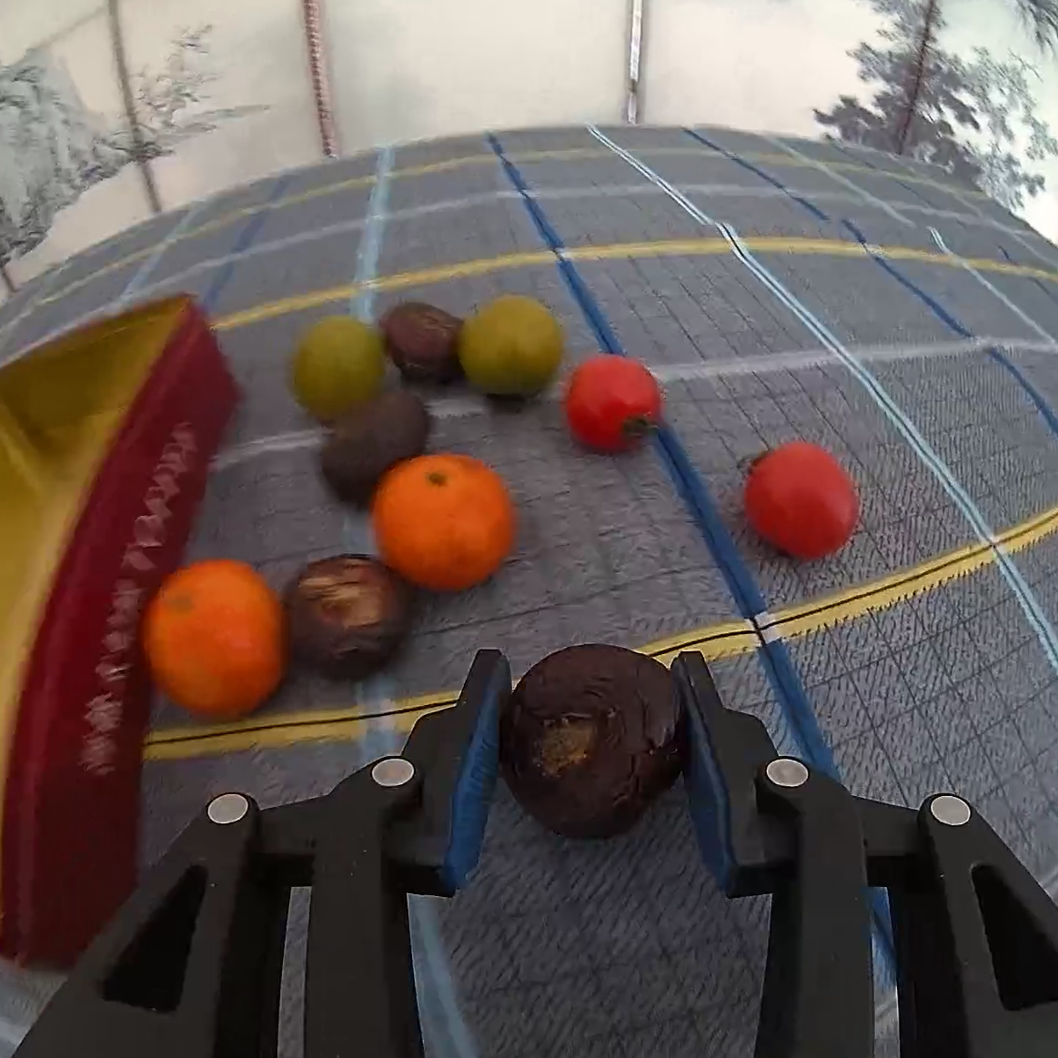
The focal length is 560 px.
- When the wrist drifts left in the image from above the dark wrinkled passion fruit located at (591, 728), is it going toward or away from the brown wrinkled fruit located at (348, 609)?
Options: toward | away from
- toward
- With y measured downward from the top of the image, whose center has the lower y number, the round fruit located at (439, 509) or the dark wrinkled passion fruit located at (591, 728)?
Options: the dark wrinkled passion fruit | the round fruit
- the round fruit
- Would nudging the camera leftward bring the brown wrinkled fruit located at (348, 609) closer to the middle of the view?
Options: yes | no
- yes
